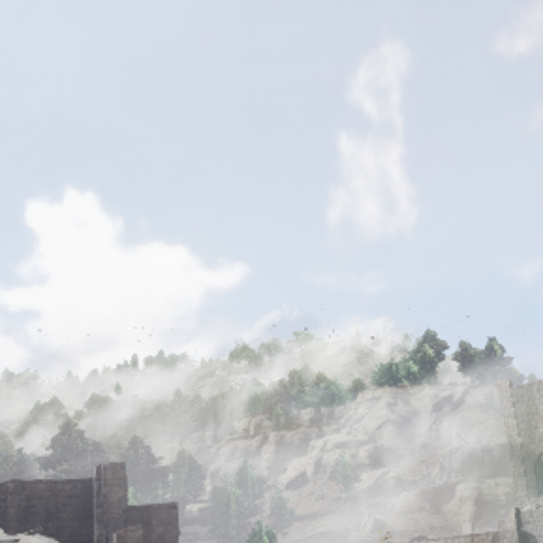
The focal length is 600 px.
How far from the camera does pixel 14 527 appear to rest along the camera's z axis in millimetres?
37273

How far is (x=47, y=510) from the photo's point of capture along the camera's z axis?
38878 millimetres

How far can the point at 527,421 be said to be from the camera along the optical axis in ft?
179

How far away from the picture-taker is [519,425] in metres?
55.0

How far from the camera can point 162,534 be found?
1735 inches

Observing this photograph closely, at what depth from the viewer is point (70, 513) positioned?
39174 mm

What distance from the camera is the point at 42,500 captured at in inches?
1536

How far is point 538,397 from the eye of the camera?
54.7 metres
